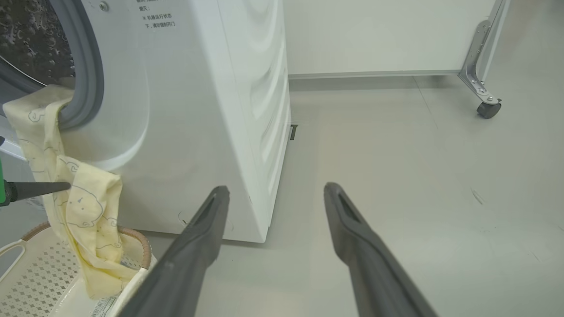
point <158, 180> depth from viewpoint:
0.373 m
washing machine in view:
true
